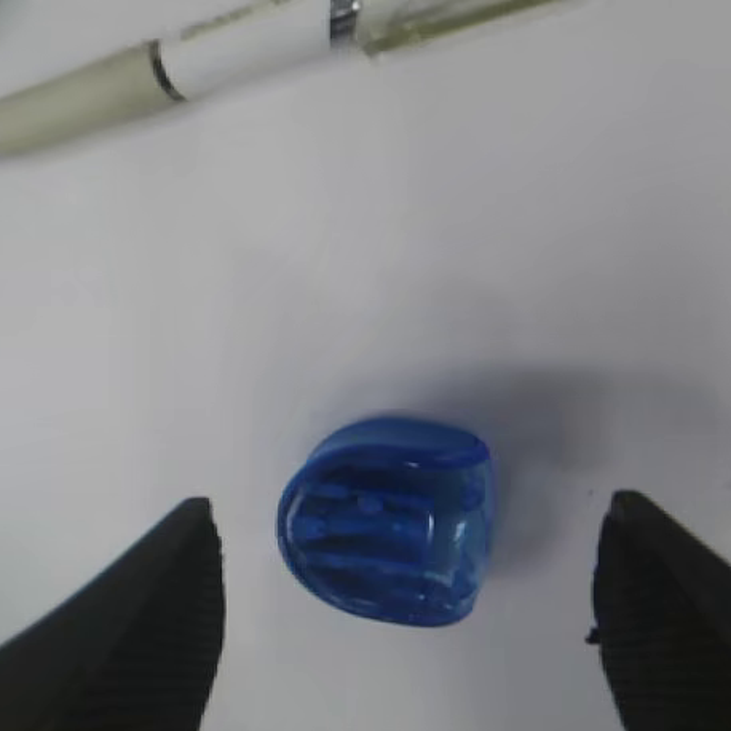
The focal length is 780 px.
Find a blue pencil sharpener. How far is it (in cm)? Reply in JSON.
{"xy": [390, 524], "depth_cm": 14.8}
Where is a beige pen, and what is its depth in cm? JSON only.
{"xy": [169, 72], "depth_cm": 14.6}
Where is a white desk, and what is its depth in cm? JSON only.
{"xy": [696, 240], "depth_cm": 14.5}
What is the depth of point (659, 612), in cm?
9.4
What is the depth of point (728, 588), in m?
0.088
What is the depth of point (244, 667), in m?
0.179
